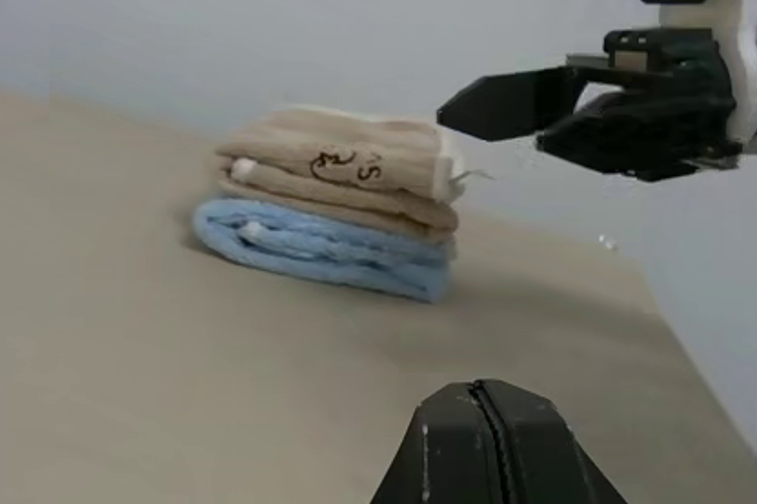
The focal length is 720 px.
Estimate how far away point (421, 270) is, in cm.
43.0
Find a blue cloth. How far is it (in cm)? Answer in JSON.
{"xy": [275, 239], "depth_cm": 40.4}
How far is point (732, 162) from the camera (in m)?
0.320
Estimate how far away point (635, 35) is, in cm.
30.7
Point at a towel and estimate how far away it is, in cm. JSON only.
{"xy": [375, 153], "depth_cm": 40.8}
